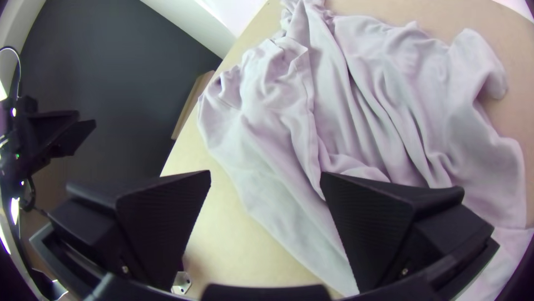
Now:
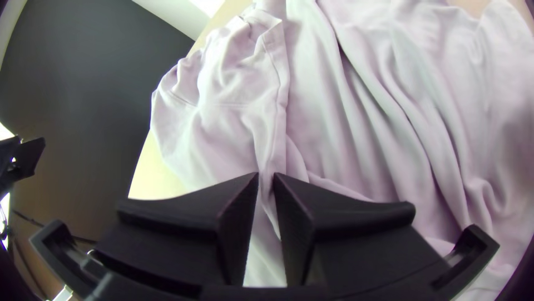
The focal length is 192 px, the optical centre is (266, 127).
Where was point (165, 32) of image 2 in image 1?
[183, 39]
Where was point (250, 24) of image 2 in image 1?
[283, 50]
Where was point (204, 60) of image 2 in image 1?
[244, 74]
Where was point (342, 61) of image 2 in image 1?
[350, 81]
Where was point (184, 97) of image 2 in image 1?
[229, 102]
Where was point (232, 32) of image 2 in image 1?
[268, 54]
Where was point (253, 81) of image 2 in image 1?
[288, 92]
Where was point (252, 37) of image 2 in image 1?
[285, 59]
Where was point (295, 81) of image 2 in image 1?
[317, 94]
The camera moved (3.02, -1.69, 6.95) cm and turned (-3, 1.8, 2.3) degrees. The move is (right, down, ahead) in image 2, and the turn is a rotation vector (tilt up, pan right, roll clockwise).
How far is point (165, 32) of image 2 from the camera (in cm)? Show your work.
Match in image 1: (183, 39)
Lens distortion: too large to triangulate
Depth: about 110.4 cm
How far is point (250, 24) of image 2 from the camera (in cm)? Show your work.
Match in image 1: (283, 50)
Lens distortion: too large to triangulate
Depth: about 20.1 cm
